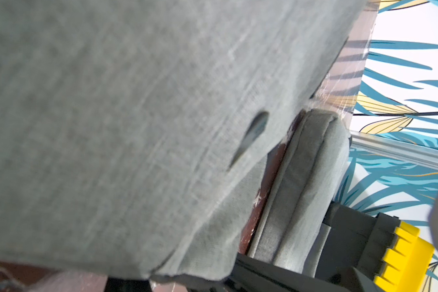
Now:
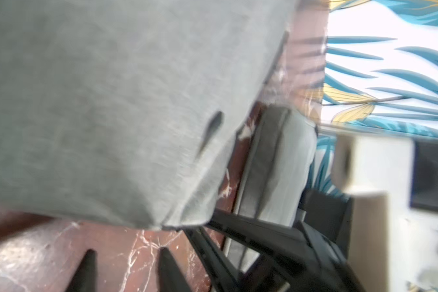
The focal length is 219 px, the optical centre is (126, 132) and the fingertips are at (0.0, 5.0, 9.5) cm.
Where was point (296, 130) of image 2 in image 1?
[339, 139]
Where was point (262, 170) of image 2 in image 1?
[297, 181]
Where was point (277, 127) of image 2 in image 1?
[320, 136]
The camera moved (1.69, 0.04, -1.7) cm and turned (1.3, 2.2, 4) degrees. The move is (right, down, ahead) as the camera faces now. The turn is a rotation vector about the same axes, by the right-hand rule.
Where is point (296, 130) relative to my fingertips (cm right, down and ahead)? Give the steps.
Match in image 1: (339, 139)
Lens distortion: small
Corrected for the turn = (339, 139) rotated by (-1.3, -2.2, -4) degrees = (323, 130)
Shift in x = 323 − 296 = 27 px
Pixels from centre = 323 − 126 = 197 px
Depth = (focal length × move right − pixels from centre × move ahead) / shift = (219 × 1.69 − 197 × (-1.7)) / 27 = (370.11 − (-334.9)) / 27 = 705.01 / 27 = 26.1 cm
Right of the camera = (x − centre x) × depth / focal length = (296 − 126) × 26.1 / 219 = 20.3 cm
Down from the camera = (y − centre y) × depth / focal length = (130 − 132) × 26.1 / 219 = -0.2 cm
Offset = (right, down, depth) − fingertips = (20.3, -0.2, 26.1) − (0.0, 5.0, 9.5) = (20.3, -5.2, 16.6) cm
If I closed now, would that point be between the fingertips? no
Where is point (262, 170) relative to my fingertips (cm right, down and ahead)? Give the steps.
Match in image 1: (297, 181)
Lens distortion: small
Corrected for the turn = (297, 181) rotated by (-1.3, -2.2, -4) degrees = (288, 173)
Shift in x = 288 − 262 = 26 px
Pixels from centre = 288 − 126 = 162 px
Depth = (focal length × move right − pixels from centre × move ahead) / shift = (219 × 1.69 − 162 × (-1.7)) / 26 = (370.11 − (-275.4)) / 26 = 645.51 / 26 = 24.8 cm
Right of the camera ≈ 15.4 cm
Down from the camera ≈ 4.0 cm
Offset = (right, down, depth) − fingertips = (15.4, 4.0, 24.8) − (0.0, 5.0, 9.5) = (15.4, -1.0, 15.3) cm
If I closed now, would that point be between the fingertips? no
